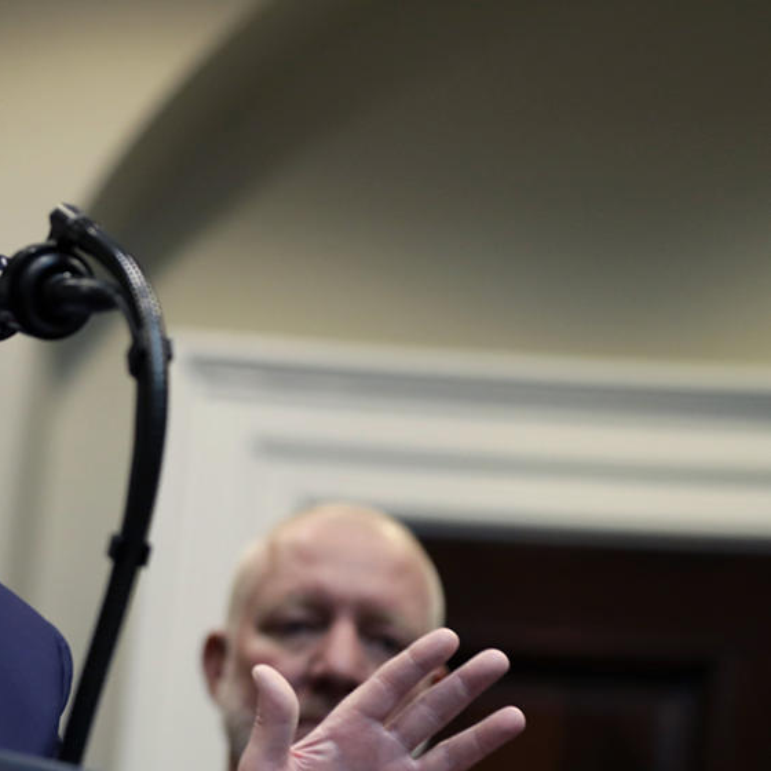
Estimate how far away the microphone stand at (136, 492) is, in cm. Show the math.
Endpoints: (73, 210), (80, 764)
Actual size ≈ 27.6 cm
Size in the image = √((80 − 73)² + (764 − 210)²) = 554 px
Focal length ≈ 4680 px
Distance = focal length × actual size ÷ size in the image = 4680 × 27.6 ÷ 554 = 233.2 cm
